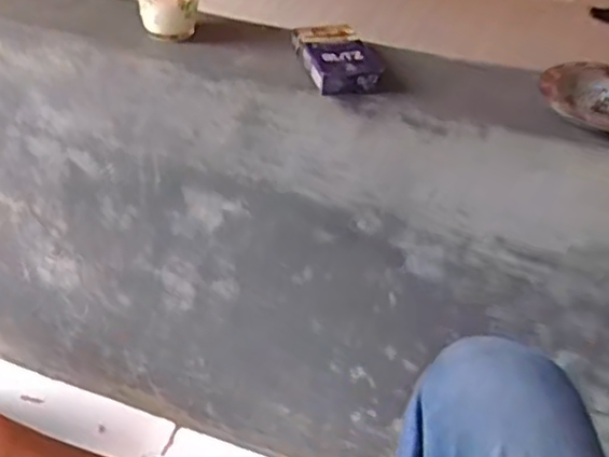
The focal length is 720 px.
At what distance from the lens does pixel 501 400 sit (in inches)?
17.50

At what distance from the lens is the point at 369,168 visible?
62.6cm

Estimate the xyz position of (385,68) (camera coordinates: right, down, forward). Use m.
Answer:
(0.065, -0.131, 0.598)

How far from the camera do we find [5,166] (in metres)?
0.78

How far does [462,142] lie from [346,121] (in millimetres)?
95

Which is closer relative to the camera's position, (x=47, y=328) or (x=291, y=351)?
(x=291, y=351)

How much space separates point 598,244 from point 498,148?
0.11 m

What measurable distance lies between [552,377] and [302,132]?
0.927 ft

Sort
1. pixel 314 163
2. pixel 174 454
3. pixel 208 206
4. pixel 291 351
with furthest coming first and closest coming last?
pixel 174 454
pixel 291 351
pixel 208 206
pixel 314 163

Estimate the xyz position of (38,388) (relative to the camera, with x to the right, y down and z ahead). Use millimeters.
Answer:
(-368, 221, 959)

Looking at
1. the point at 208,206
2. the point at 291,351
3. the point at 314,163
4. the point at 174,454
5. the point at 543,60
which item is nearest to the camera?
the point at 314,163

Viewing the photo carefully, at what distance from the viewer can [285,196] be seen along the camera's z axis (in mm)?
673

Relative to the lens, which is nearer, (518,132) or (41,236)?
(518,132)

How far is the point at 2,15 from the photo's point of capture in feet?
2.20

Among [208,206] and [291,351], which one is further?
[291,351]

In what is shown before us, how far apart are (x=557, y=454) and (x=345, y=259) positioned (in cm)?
29.7

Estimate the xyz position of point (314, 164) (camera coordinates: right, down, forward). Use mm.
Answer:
(8, -57, 642)

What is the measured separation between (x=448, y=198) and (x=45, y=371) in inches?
25.60

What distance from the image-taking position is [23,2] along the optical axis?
67.7cm

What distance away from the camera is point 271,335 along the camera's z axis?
2.560 feet

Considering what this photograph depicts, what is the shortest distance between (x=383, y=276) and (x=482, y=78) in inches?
7.95

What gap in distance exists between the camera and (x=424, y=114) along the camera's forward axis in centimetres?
58.4

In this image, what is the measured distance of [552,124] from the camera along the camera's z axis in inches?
21.69
